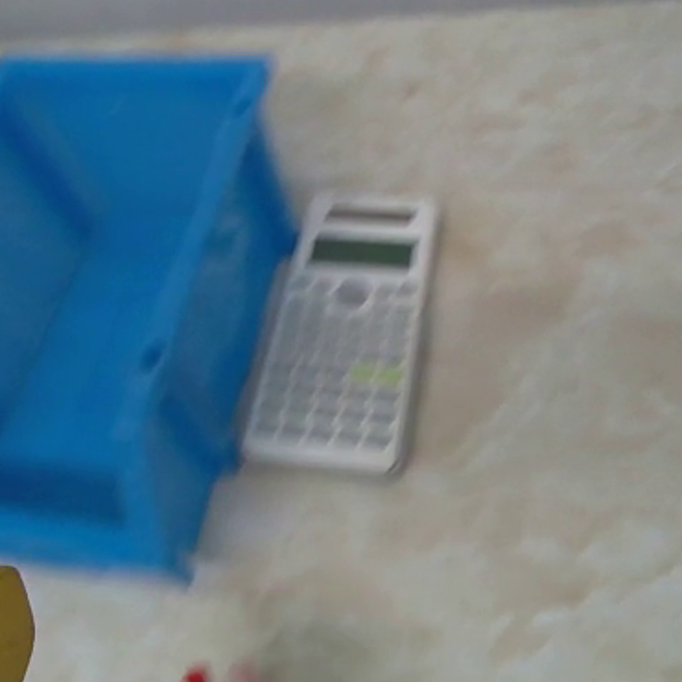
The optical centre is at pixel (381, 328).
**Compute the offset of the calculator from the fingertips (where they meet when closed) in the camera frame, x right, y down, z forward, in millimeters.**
(-21, -21, 281)

